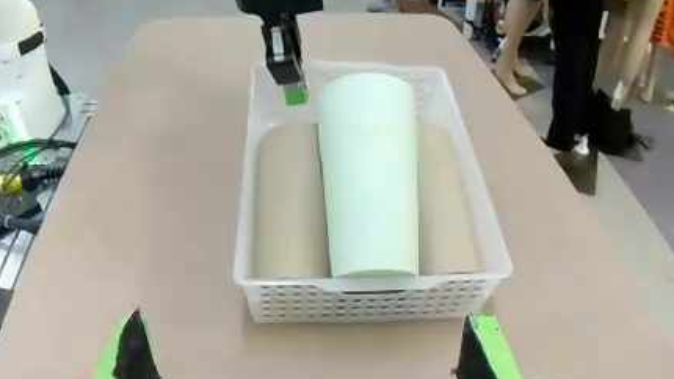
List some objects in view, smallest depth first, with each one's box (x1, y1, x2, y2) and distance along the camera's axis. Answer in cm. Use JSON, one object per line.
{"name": "white plastic basket", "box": [234, 63, 513, 323], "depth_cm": 42.9}
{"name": "light green cylinder", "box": [318, 74, 419, 277], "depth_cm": 43.1}

